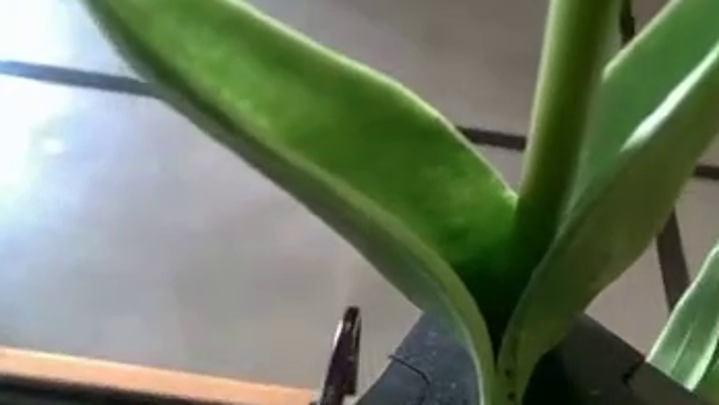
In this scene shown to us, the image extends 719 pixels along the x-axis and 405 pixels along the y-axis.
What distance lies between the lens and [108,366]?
445 mm

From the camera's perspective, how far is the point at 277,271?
162.2 centimetres

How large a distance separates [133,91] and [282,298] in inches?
34.12

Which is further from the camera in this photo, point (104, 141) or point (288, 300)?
point (104, 141)

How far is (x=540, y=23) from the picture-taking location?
243.0cm

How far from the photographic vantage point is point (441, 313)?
82mm

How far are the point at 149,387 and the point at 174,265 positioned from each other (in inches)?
48.72

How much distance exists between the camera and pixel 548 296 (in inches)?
3.16

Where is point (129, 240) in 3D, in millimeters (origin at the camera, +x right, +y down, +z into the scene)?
(-537, 90, 1676)

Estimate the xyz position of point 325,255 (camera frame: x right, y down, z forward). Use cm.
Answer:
(-7.6, 12.7, 165.8)

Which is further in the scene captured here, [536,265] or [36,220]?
[36,220]

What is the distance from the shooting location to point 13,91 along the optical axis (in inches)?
80.12

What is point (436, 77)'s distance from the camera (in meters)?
2.165

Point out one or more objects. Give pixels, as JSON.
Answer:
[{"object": "pale cream-yellow tulip", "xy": [591, 5]}]

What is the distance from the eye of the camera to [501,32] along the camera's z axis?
237.1 centimetres

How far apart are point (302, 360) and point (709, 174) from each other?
4.289 feet

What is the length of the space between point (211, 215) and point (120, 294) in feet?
0.935

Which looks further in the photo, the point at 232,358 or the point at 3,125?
the point at 3,125
